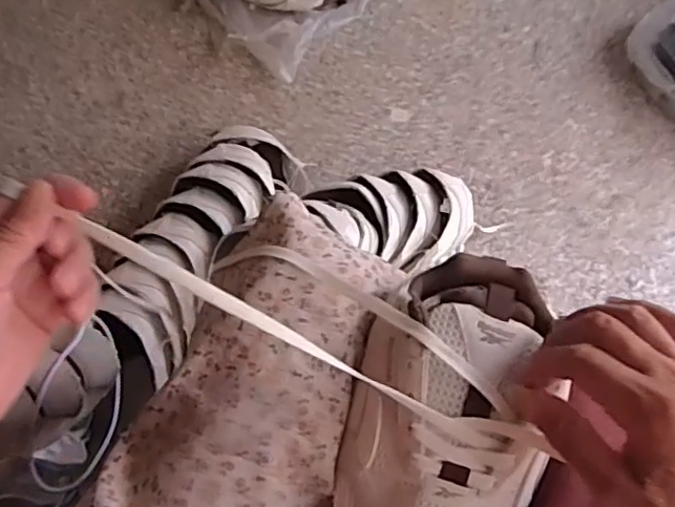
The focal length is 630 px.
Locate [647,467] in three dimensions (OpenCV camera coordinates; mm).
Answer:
(134, 92, 281)

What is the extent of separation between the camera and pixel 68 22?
106.9 cm

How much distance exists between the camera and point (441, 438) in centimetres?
35.3

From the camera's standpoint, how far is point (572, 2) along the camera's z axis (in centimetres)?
116.4

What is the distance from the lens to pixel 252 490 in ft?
1.183

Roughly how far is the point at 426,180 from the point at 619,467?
23.90 inches

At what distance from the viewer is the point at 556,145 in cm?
100.5

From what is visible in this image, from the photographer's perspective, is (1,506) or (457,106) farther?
(457,106)

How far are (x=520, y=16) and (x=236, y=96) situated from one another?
54.3 cm

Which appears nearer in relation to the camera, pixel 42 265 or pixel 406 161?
pixel 42 265

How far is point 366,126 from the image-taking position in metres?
1.009

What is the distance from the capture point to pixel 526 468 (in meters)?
0.367

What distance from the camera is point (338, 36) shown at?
1.101 m

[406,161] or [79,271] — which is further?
[406,161]

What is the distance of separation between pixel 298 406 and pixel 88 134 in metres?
0.735

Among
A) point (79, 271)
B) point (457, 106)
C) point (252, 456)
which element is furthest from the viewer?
point (457, 106)

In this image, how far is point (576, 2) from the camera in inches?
45.86

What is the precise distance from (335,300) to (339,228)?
0.345 meters

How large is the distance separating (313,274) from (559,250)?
61.8 centimetres

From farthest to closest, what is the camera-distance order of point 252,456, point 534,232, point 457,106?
1. point 457,106
2. point 534,232
3. point 252,456

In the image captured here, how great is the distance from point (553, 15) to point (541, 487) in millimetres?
995

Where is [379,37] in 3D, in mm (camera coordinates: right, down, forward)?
(74, -388, 1111)

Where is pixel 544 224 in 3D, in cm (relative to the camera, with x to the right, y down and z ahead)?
(30.6, -4.6, 94.2)
